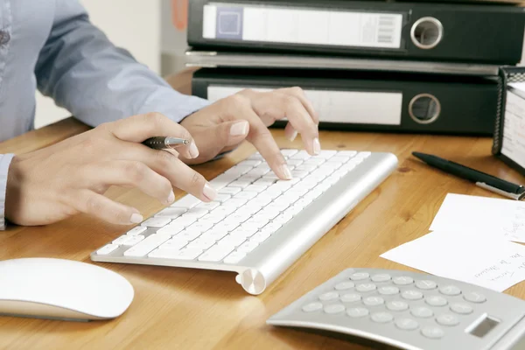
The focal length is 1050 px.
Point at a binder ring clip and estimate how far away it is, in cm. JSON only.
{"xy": [426, 32], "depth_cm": 115.6}
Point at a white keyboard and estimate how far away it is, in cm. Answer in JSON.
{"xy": [254, 215], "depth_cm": 85.6}
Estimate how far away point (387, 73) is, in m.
1.204
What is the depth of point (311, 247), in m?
0.841
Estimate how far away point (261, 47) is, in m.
1.166
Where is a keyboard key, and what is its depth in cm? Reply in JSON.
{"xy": [147, 245], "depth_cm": 80.2}
